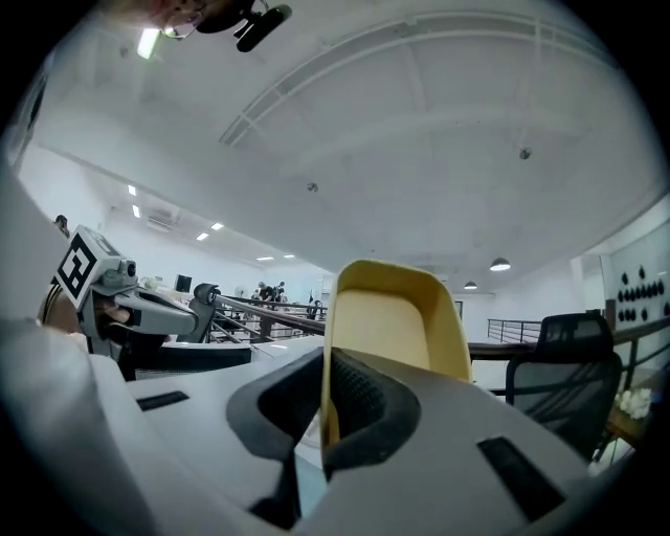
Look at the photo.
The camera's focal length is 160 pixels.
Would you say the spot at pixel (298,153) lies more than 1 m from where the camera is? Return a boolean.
true
